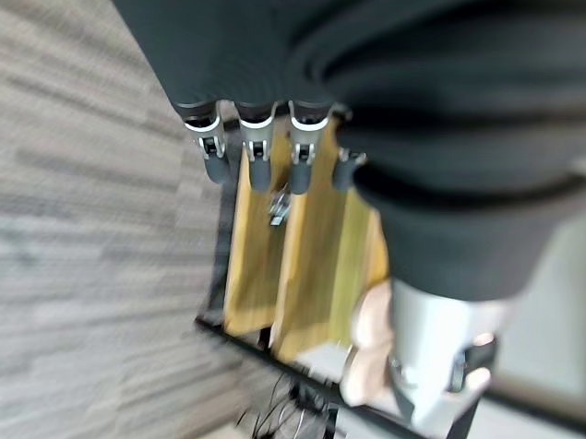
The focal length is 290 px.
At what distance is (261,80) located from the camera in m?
0.076

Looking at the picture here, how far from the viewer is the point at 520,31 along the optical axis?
0.148ft

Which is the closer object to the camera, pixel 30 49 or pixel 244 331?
pixel 30 49

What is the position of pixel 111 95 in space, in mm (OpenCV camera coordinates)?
(-342, -233, 561)

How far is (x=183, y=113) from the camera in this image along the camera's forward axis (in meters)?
0.113

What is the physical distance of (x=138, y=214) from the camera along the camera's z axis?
2.008ft

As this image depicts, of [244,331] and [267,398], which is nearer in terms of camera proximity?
[244,331]

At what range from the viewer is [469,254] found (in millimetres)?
63

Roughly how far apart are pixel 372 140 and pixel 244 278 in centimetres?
68.5

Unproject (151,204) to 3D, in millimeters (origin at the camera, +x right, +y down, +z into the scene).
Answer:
(-305, -32, 630)

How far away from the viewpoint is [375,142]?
0.206 ft

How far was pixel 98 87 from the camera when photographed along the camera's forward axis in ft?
1.792

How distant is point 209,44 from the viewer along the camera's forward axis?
0.220ft

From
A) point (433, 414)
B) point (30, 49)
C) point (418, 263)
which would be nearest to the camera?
point (418, 263)

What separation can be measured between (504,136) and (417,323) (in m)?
0.077

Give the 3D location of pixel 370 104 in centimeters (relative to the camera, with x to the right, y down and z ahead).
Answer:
(1.7, -2.5, 6.4)

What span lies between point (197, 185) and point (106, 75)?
264 millimetres

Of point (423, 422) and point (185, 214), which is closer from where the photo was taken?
point (423, 422)

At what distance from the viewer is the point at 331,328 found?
2.227 feet

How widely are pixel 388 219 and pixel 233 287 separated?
2.219ft

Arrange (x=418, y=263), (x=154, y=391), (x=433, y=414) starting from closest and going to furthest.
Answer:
(x=418, y=263) → (x=433, y=414) → (x=154, y=391)

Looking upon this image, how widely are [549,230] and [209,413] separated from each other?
3.052 feet

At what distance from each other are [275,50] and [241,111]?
6.1 centimetres
